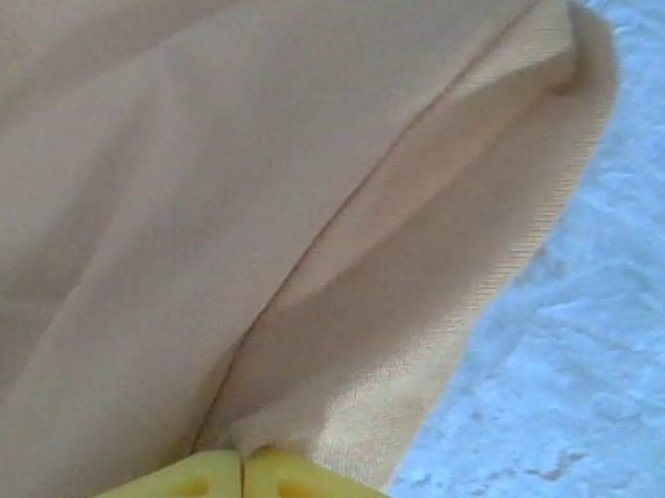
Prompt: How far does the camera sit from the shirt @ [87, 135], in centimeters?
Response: 12.5

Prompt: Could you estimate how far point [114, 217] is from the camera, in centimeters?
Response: 12.1

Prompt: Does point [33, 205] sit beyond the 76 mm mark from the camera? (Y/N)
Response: Y

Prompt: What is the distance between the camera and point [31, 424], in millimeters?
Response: 110

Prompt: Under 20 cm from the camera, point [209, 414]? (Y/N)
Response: Y

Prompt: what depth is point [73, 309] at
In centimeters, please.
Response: 11.6

